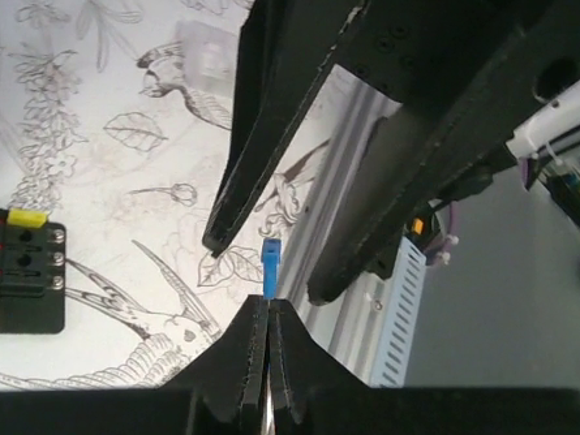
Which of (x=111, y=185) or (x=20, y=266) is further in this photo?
(x=111, y=185)

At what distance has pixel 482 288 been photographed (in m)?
0.608

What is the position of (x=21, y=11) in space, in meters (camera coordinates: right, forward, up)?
(-0.193, 0.367, 0.149)

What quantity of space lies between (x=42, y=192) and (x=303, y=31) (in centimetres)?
26.8

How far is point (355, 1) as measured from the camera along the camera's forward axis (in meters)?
0.112

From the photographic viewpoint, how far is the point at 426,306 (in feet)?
1.734

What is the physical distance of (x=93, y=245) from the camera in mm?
333

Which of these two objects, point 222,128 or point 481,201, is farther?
point 481,201

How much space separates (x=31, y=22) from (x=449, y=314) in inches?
18.46

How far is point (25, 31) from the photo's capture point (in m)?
0.363

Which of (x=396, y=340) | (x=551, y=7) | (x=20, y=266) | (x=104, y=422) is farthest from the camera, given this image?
(x=396, y=340)

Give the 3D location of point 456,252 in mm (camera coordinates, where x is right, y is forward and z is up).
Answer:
(195, 602, -41)

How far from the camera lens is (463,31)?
0.462 ft

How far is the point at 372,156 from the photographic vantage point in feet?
0.499

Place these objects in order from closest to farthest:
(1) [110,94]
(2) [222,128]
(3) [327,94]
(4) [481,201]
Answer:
(1) [110,94], (2) [222,128], (3) [327,94], (4) [481,201]

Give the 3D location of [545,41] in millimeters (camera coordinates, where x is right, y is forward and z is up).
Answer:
(54, 111, 37)

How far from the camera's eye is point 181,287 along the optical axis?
1.186 ft

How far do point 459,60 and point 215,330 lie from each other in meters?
0.280

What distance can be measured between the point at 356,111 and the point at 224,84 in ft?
0.553

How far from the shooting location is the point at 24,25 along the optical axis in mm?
364

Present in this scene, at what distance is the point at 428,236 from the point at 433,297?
2.83 inches

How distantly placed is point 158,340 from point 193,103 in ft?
0.675

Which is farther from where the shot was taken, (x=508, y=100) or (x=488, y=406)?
(x=508, y=100)
